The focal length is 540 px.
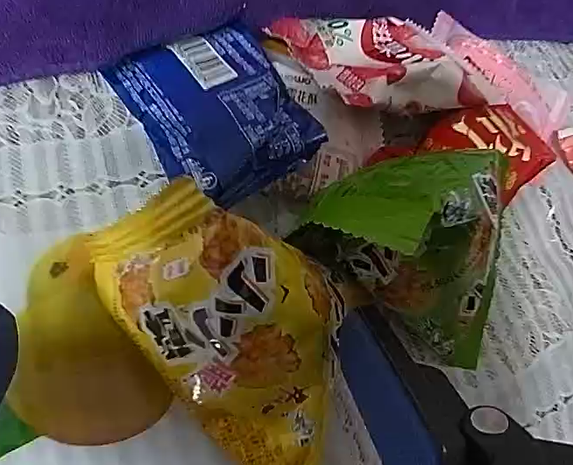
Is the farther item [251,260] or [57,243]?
[57,243]

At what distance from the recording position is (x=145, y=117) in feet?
0.50

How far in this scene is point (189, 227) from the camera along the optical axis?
11.6cm

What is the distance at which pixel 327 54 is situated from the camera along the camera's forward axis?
186mm

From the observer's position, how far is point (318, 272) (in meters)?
0.12

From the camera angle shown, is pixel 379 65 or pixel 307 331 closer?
pixel 307 331

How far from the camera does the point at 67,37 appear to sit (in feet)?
0.53

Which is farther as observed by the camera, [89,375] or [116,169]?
[116,169]

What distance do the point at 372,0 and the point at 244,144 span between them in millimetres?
99

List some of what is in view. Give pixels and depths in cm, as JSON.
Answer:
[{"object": "blue packet", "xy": [220, 108], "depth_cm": 15.0}, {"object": "yellow triangular snack", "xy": [233, 335], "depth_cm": 11.7}]

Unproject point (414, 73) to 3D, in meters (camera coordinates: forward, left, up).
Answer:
(0.173, -0.045, 0.052)

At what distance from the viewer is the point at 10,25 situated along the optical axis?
0.484ft

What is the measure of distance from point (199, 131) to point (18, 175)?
0.06 meters

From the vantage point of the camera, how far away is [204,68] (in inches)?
6.18

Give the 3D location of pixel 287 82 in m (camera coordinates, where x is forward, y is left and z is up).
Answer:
(0.172, -0.001, 0.049)

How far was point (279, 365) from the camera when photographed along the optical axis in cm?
12.2

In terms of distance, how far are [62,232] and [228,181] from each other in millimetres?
55

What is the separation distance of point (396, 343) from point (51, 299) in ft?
0.32
